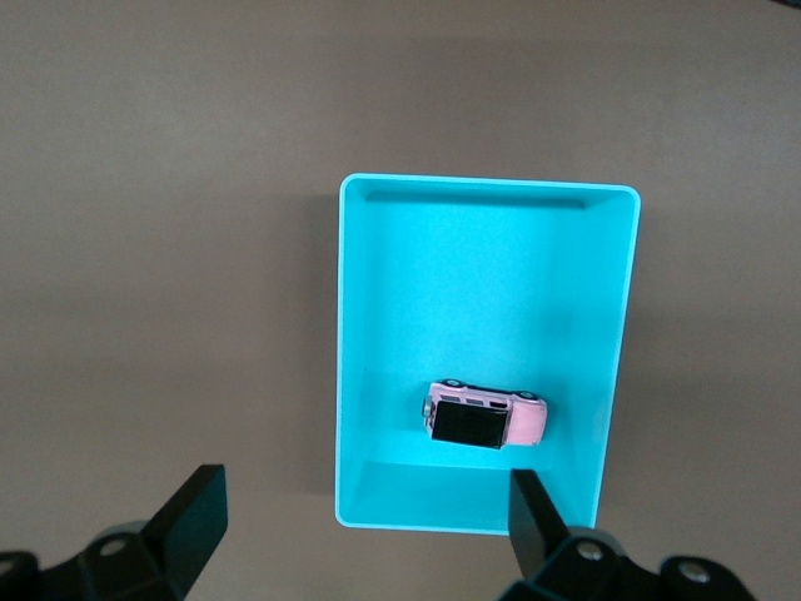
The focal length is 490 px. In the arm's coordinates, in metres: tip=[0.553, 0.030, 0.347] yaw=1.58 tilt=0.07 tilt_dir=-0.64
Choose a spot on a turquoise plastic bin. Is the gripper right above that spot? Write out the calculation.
Turquoise plastic bin: pixel (488, 282)
Where the gripper would land: (404, 302)
Gap right in the picture ≈ 0.087 m
Gap up in the picture ≈ 0.020 m
Picture right, in the arm's axes = (cos(yaw), sin(yaw)) = (cos(1.58), sin(1.58)) = (-0.009, 1.000)
Picture up, in the arm's axes = (-sin(yaw), cos(yaw)) = (-1.000, -0.009)
Move = gap right · picture right + gap up · picture up = 0.087 · (-0.009, 1.000) + 0.020 · (-1.000, -0.009) = (-0.021, 0.087) m
New position = tip + move = (0.553, 0.030) + (-0.021, 0.087) = (0.532, 0.117) m
Distance to move = √((-0.021)² + 0.087²) = 0.089 m
Lined up (within 0.02 m)? 0.089 ≥ 0.02, so no
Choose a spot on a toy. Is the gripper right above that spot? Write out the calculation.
Toy: pixel (466, 413)
Where the gripper would land: (404, 302)
Gap right in the picture ≈ 0.060 m
Gap up in the picture ≈ -0.103 m
Picture right, in the arm's axes = (cos(yaw), sin(yaw)) = (cos(1.58), sin(1.58)) = (-0.009, 1.000)
Picture up, in the arm's axes = (-sin(yaw), cos(yaw)) = (-1.000, -0.009)
Move = gap right · picture right + gap up · picture up = 0.060 · (-0.009, 1.000) + (-0.103) · (-1.000, -0.009) = (0.102, 0.061) m
New position = tip + move = (0.553, 0.030) + (0.102, 0.061) = (0.655, 0.091) m
Distance to move = √(0.102² + 0.061²) = 0.119 m
Lined up (within 0.02 m)? 0.119 ≥ 0.02, so no
